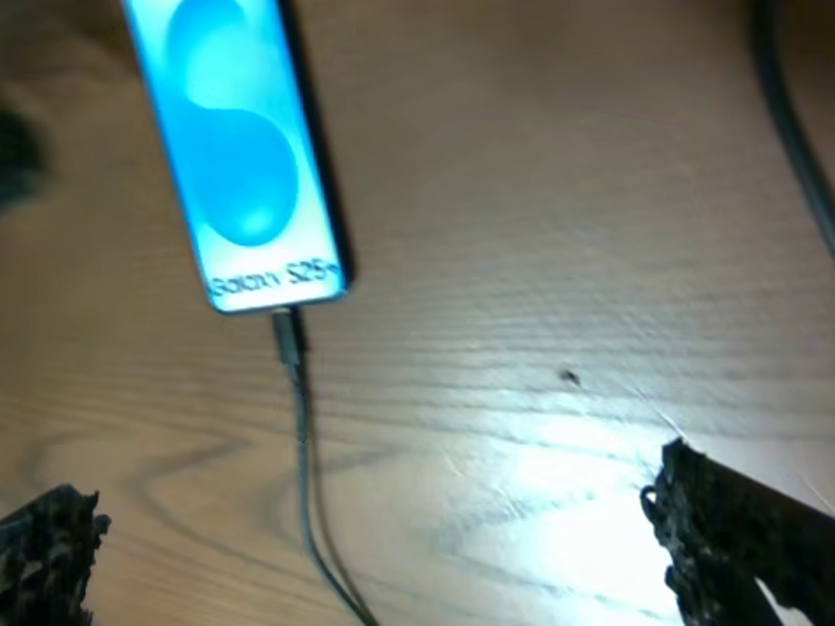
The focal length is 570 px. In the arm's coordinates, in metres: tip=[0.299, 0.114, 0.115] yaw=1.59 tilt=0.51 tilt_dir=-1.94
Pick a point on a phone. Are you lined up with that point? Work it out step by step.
Phone: at (213, 42)
Going straight down, the gripper lands at: (515, 332)
Gap right in the picture ~ -0.119 m
Gap up in the picture ~ 0.104 m
Picture right, in the arm's axes = (cos(yaw), sin(yaw)) = (cos(1.59), sin(1.59)) = (-0.019, 1.000)
Picture up, in the arm's axes = (-sin(yaw), cos(yaw)) = (-1.000, -0.019)
Move = gap right * picture right + gap up * picture up = -0.119 * (-0.019, 1.000) + 0.104 * (-1.000, -0.019) = (-0.102, -0.121) m
New position = tip + move = (0.299, 0.114) + (-0.102, -0.121) = (0.197, -0.007) m
Distance to move = sqrt((-0.102)**2 + (-0.121)**2) = 0.158 m
Lined up (within 0.02 m)? 0.158 >= 0.02, so no
